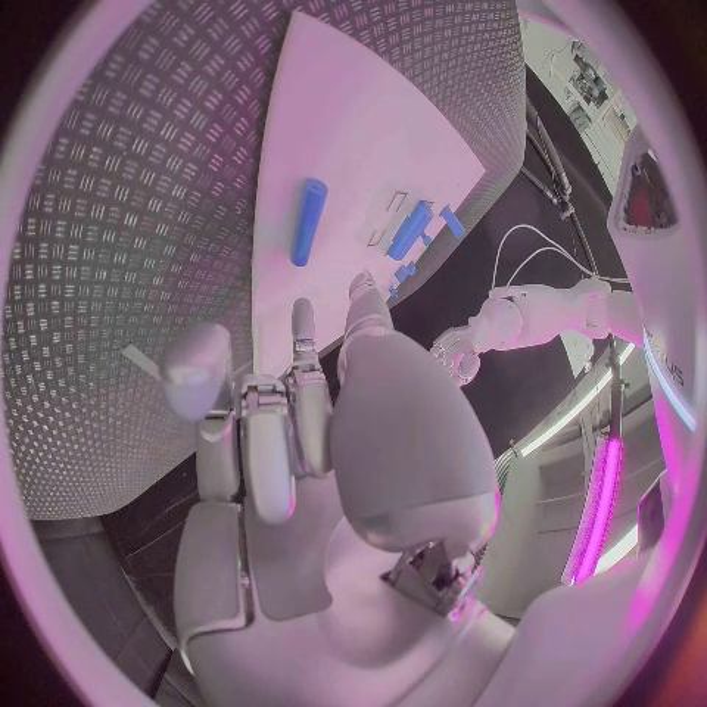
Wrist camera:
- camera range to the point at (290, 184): 10 centimeters
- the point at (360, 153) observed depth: 11 centimeters
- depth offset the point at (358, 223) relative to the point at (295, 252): 4 centimeters
